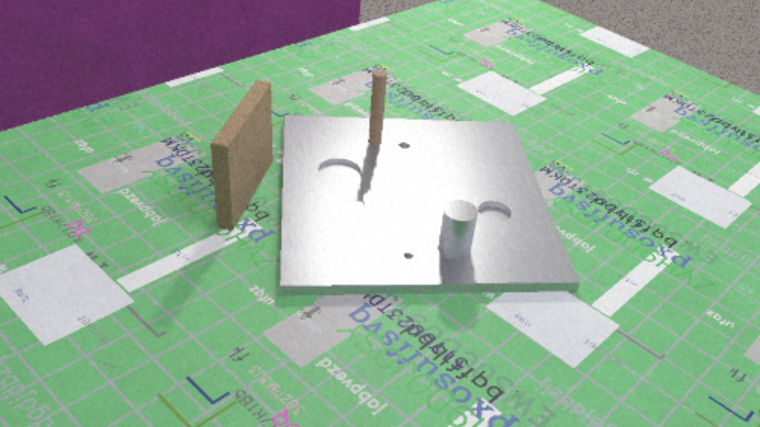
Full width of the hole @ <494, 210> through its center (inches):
1
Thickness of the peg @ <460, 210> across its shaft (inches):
1
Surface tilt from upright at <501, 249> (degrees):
90
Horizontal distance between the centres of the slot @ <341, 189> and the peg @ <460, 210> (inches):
4
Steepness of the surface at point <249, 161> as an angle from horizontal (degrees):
90
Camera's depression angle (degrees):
37
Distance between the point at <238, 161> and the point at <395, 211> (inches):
4
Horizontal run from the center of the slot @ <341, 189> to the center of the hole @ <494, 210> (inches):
4
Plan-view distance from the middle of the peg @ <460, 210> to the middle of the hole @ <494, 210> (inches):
2
